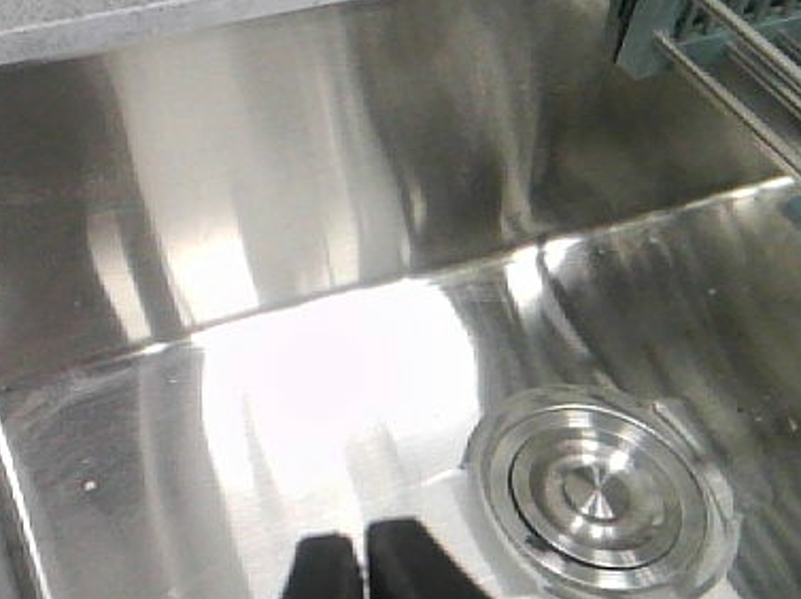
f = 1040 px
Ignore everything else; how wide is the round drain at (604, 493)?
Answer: 12.8 centimetres
